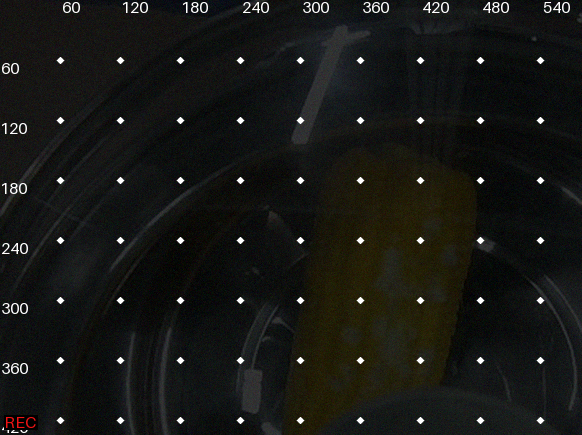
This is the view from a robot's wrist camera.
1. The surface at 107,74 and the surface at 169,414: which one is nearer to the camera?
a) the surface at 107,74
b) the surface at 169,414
b
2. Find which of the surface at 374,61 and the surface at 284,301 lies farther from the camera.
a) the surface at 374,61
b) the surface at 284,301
b
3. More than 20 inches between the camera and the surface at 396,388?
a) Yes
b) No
b
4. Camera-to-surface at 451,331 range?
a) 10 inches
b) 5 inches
a
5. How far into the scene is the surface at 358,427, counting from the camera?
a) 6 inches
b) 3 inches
a
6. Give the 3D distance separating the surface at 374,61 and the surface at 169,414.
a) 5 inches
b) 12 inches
a
